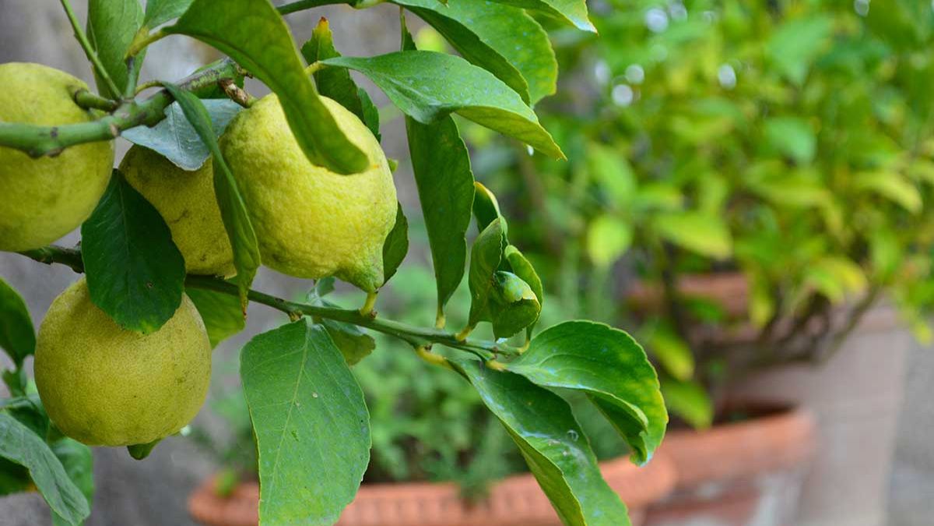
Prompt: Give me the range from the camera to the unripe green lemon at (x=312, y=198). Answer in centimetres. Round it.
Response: 56 centimetres.

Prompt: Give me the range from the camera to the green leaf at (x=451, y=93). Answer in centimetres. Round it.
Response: 57 centimetres.

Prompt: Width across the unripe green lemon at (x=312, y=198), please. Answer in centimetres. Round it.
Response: 6 centimetres.

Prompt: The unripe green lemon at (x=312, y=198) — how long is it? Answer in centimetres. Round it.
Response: 8 centimetres.

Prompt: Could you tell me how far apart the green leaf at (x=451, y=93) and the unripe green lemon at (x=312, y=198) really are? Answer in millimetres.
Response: 64 millimetres.

